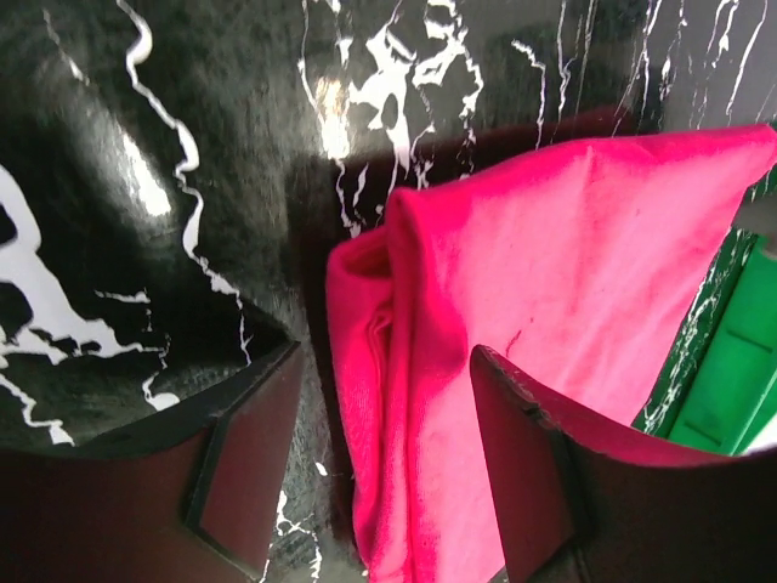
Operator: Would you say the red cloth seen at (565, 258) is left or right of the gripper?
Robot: Confirmed: right.
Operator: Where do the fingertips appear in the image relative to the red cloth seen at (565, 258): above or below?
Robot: In the image, the fingertips are below the red cloth seen at (565, 258).
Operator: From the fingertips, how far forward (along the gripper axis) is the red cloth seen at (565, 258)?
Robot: Roughly 1.9 in.
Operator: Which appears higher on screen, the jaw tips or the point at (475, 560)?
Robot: The jaw tips are higher in the picture.
